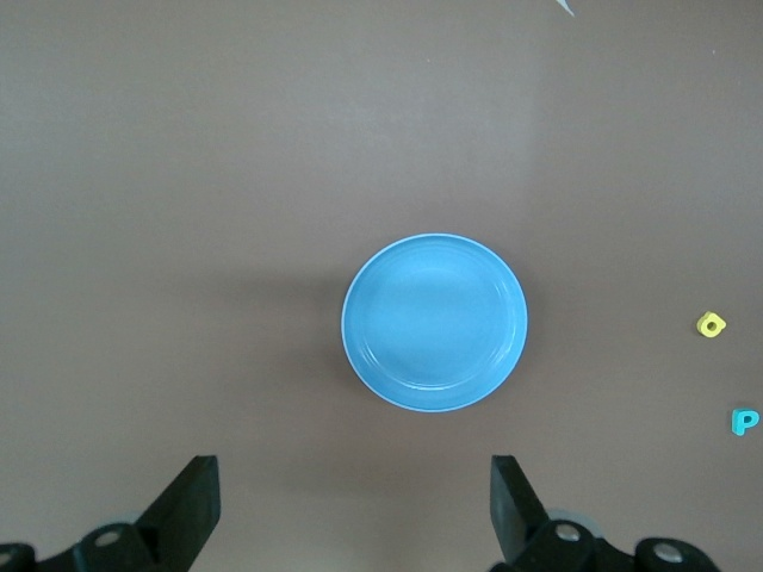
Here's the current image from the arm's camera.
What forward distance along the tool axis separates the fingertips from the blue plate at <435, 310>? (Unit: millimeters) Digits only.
346
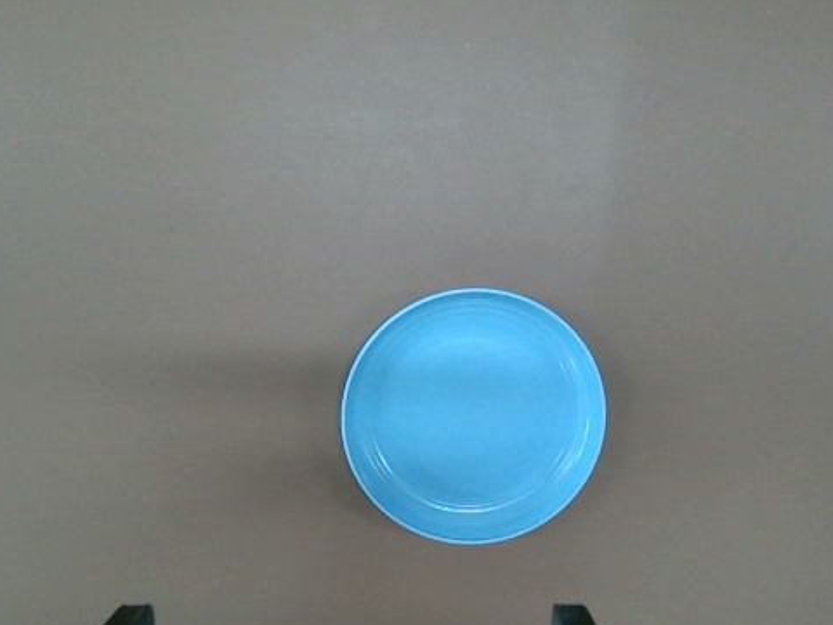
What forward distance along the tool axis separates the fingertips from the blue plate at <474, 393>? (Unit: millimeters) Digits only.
356
